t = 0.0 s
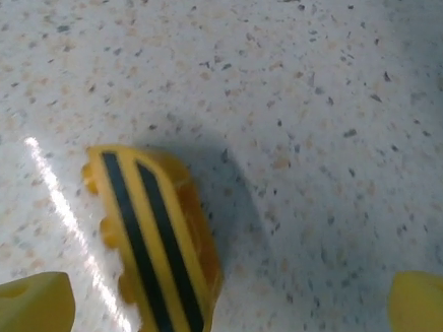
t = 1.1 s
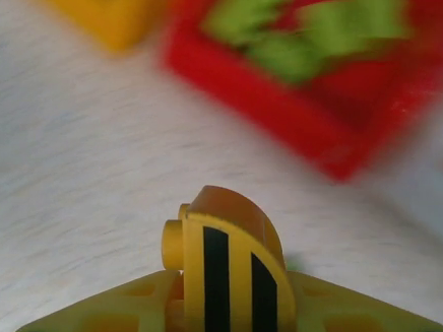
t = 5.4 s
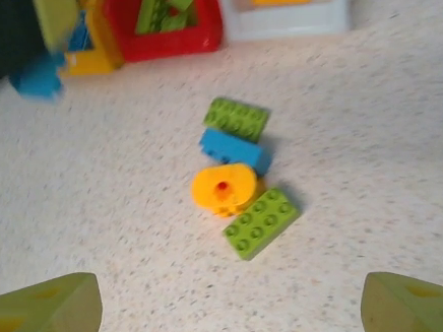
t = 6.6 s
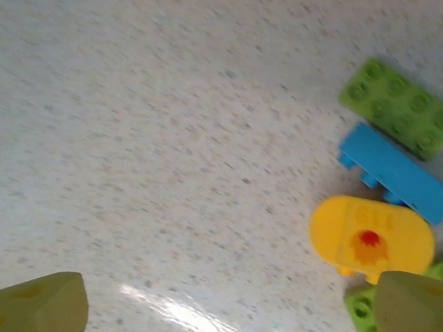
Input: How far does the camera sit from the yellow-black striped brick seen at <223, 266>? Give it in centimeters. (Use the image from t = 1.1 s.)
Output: 7.0 centimeters
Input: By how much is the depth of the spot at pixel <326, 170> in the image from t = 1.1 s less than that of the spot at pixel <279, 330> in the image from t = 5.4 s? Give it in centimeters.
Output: 13.3 centimeters
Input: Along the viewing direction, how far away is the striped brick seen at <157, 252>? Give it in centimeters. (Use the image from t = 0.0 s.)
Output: 10.3 centimeters
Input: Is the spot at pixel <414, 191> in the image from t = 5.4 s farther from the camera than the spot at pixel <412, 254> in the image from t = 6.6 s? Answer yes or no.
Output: yes
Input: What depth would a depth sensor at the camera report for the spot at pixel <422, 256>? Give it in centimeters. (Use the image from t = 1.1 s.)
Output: 22.6 centimeters
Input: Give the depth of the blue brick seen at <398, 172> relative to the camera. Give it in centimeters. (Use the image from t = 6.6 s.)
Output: 20.6 centimeters
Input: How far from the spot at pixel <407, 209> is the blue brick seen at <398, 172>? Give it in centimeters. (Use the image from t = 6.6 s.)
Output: 1.9 centimeters
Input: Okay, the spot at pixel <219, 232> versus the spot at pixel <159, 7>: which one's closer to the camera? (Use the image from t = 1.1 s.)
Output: the spot at pixel <219, 232>
